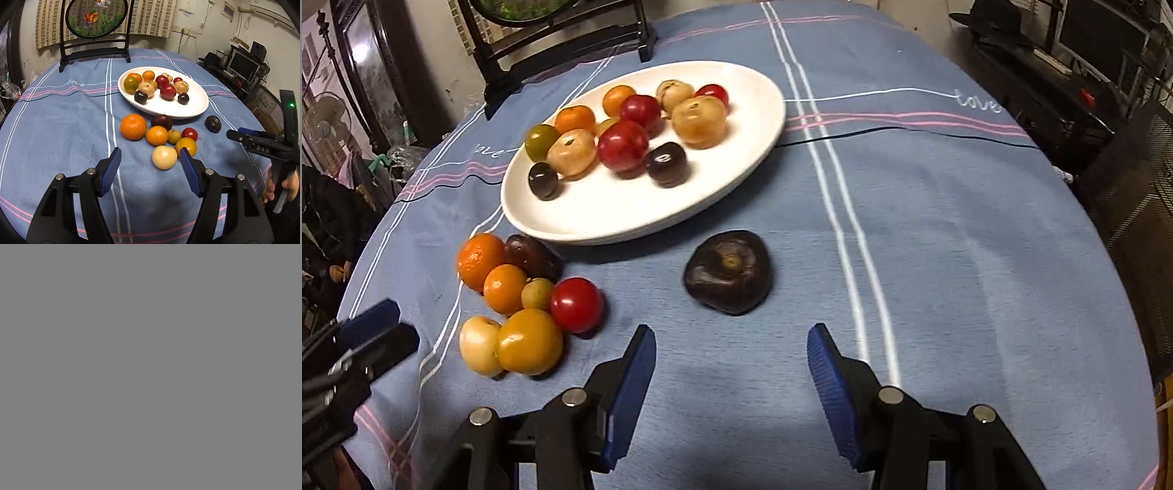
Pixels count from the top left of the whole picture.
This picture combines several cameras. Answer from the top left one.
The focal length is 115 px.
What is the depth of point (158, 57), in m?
0.571
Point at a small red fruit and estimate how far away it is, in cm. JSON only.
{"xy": [189, 133], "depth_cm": 20.3}
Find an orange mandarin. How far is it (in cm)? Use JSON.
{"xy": [133, 127], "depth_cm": 18.5}
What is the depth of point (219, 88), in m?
0.418
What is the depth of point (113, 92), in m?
0.295
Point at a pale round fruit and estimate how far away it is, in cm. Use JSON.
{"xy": [164, 157], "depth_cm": 16.0}
